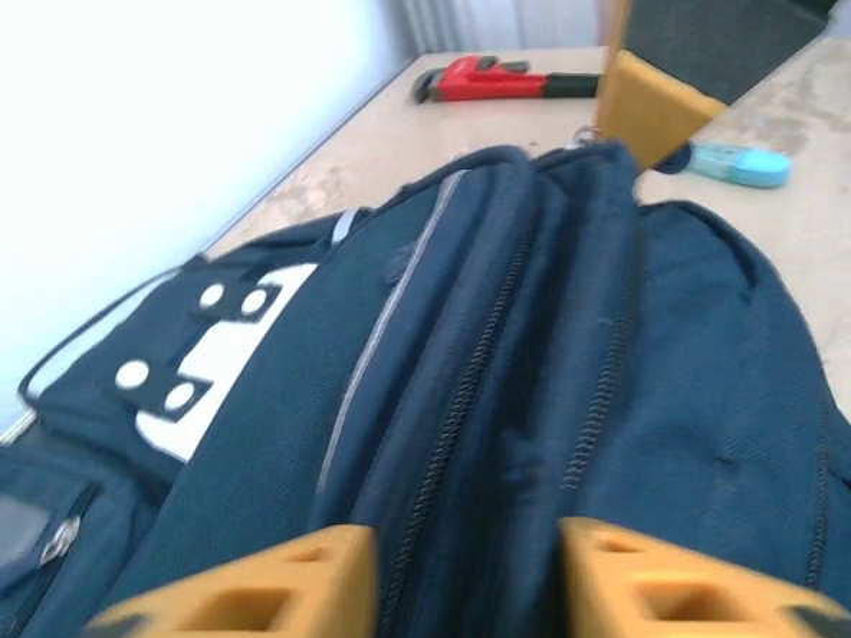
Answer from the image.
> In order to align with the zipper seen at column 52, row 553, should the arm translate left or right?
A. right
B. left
B. left
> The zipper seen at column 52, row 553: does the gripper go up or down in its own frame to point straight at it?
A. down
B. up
A. down
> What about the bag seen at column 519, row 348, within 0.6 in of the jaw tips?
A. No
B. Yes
A. No
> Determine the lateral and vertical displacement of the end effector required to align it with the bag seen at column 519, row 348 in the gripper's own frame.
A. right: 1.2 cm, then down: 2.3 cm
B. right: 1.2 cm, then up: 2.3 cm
B. right: 1.2 cm, then up: 2.3 cm
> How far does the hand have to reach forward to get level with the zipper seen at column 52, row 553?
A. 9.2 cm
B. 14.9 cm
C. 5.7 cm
A. 9.2 cm
